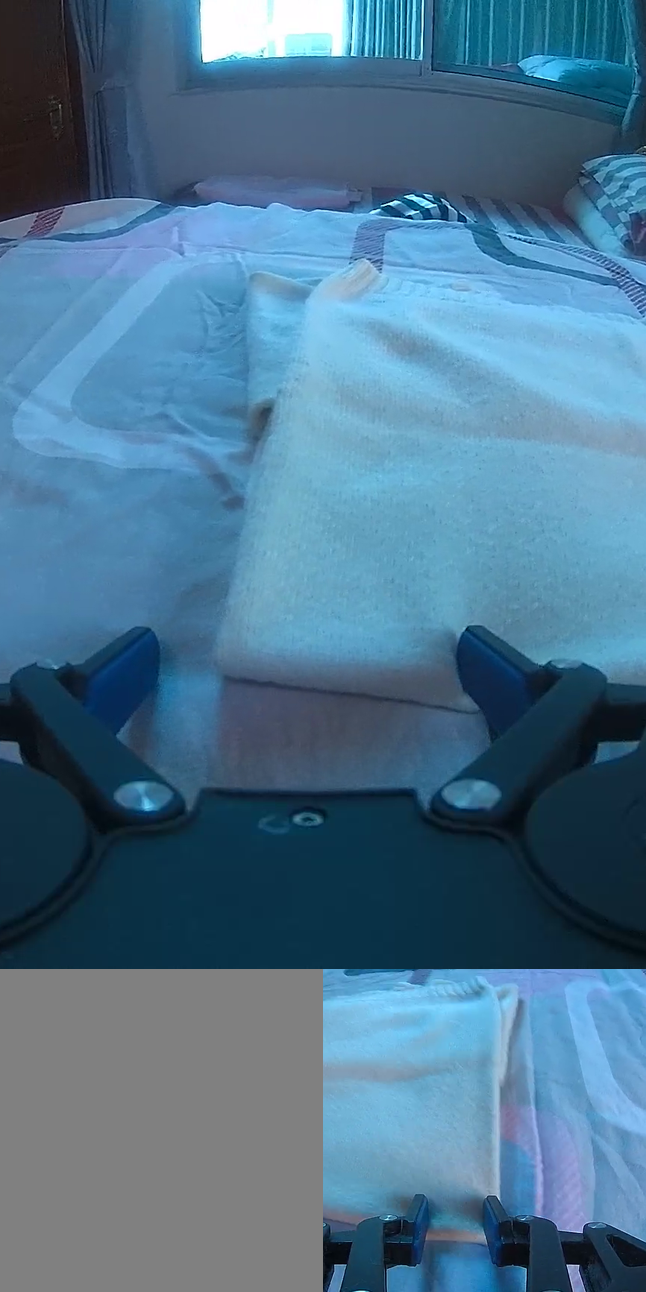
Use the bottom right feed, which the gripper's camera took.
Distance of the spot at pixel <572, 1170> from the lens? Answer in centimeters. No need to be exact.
Roughly 18 cm from the viewpoint.
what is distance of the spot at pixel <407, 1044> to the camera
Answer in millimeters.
The depth is 247 mm.
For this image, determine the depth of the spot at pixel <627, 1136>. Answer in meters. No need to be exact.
Estimated at 0.19 m.
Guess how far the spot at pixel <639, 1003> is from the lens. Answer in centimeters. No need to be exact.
The depth is 32 cm.
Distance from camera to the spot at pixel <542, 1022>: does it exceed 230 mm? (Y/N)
Y
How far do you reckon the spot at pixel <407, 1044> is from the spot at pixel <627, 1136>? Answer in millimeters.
Straight line: 176 mm.
